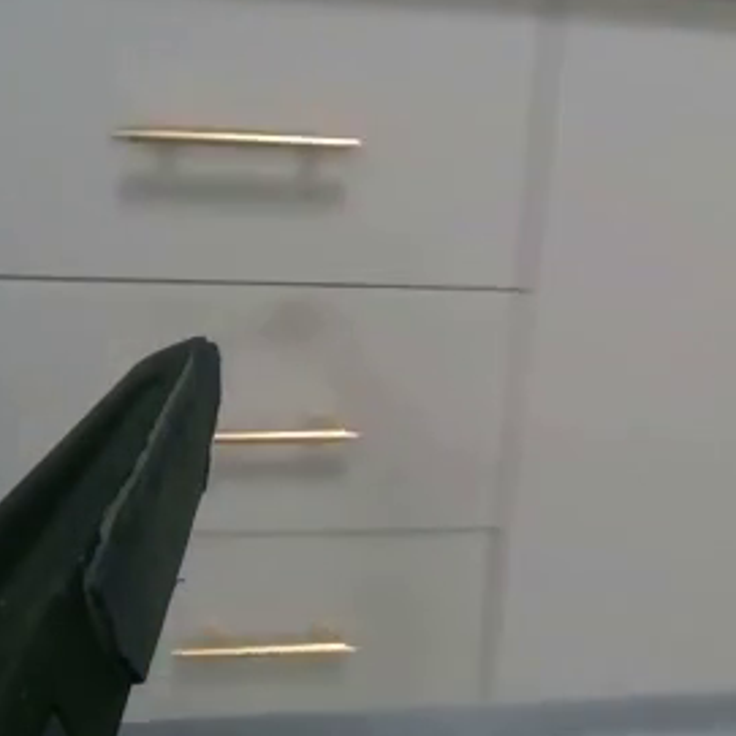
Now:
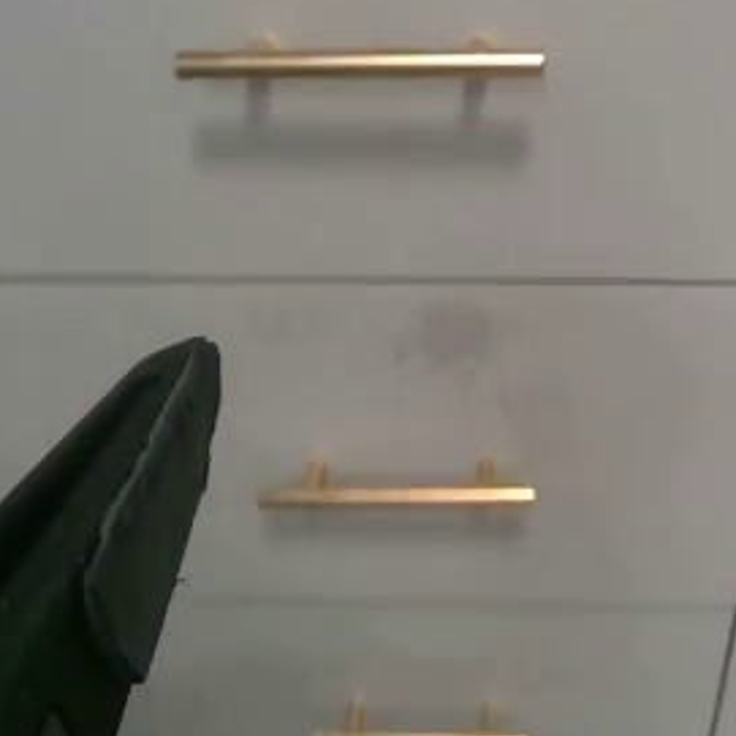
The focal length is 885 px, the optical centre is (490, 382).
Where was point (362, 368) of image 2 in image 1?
[230, 342]
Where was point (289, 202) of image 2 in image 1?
[186, 225]
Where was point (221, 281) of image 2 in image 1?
[135, 278]
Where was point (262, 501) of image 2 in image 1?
hidden
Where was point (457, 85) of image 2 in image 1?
[299, 155]
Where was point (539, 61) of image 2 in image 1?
[355, 142]
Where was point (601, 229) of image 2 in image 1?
[391, 248]
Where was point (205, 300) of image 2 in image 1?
[123, 294]
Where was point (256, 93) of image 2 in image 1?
[166, 154]
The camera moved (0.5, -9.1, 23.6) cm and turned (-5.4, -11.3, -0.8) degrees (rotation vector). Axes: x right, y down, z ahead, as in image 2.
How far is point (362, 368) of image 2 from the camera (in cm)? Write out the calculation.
Same point in image 1: (230, 342)
Lens distortion: small
With the camera's turn undone = (230, 342) rotated by (5.4, 11.3, 0.8) degrees = (411, 258)
Shift in y = 258 - 368 = -110 px
Pixels from centre = 258 - 382 = -124 px
Depth = (focal length * move down - pixels from centre * move ahead) / shift = (885 * (-9.1) - (-124) * 23.6) / (-110) = (-8053.5 - (-2926.4)) / (-110) = -5127.1 / (-110) = 46.6 cm
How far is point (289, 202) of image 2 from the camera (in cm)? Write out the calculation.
Same point in image 1: (186, 225)
Lens distortion: small
With the camera's turn undone = (186, 225) rotated by (5.4, 11.3, 0.8) degrees = (370, 143)
Shift in x = 370 - 289 = 81 px
Pixels from centre = 370 - 490 = -120 px
Depth = (focal length * move right - pixels from centre * move ahead) / shift = (885 * 0.5 - (-120) * 23.6) / 81 = (442.5 - (-2832)) / 81 = 3274.5 / 81 = 40.4 cm
